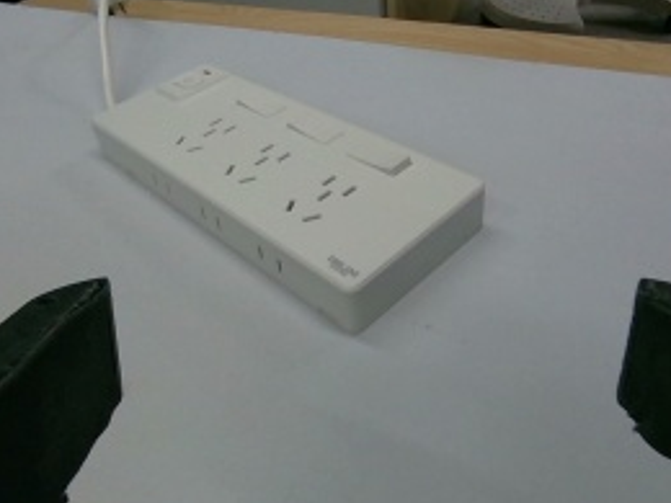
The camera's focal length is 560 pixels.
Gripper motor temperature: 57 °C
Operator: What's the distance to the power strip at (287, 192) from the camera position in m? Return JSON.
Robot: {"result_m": 0.251}
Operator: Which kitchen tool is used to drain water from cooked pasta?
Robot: A colander
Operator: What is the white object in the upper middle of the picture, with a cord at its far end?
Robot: It is a power strip.
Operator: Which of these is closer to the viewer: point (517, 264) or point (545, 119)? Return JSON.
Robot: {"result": "point (517, 264)"}
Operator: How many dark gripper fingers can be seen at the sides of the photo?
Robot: Two fingers
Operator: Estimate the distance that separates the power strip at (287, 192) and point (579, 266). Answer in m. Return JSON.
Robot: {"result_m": 0.128}
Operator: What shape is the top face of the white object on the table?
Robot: Its top face is a long rectangle.
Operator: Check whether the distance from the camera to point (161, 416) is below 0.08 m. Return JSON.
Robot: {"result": false}
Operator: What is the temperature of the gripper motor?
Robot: 57 °C
